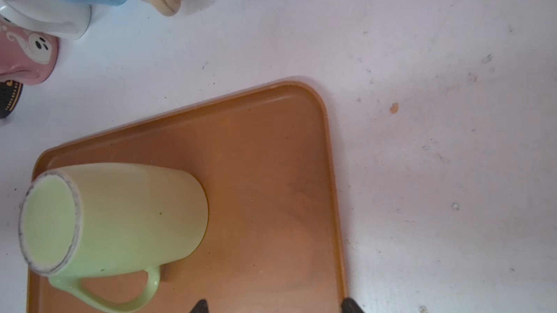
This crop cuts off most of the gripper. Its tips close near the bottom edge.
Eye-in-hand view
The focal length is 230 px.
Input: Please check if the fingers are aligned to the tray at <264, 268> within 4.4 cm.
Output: Nope
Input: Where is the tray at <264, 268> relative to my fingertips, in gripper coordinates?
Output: Left 0.9 cm; down 6.6 cm; forward 8.5 cm
